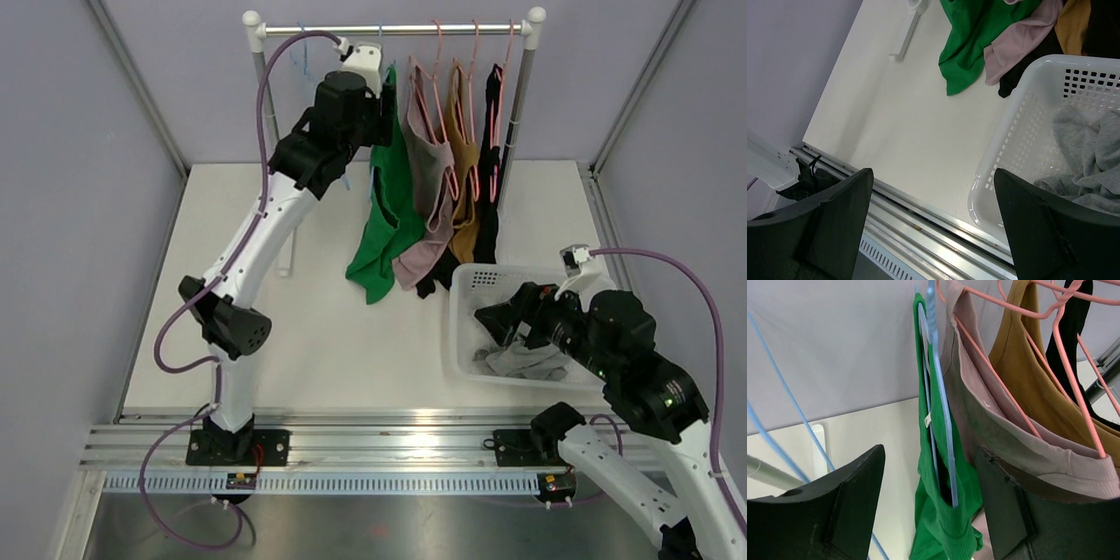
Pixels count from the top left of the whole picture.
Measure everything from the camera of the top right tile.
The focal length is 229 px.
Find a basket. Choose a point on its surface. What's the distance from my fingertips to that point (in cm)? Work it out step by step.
Where the fingertips would meet: at (933, 172), depth ≈ 14.9 cm
Basket: at (1009, 125), depth ≈ 33.1 cm
Ahead = object depth - fingertip depth = 33.1 - 14.9 = 18.2 cm
Right of the fingertips ≈ 10.9 cm
Down from the fingertips ≈ -4.4 cm
Total distance = √(ahead² + right² + down²) = √(18.2² + 10.9² + (-4.4)²) = 21.7 cm
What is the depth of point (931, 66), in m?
0.58
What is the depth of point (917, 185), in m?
0.50
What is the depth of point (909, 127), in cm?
55.7
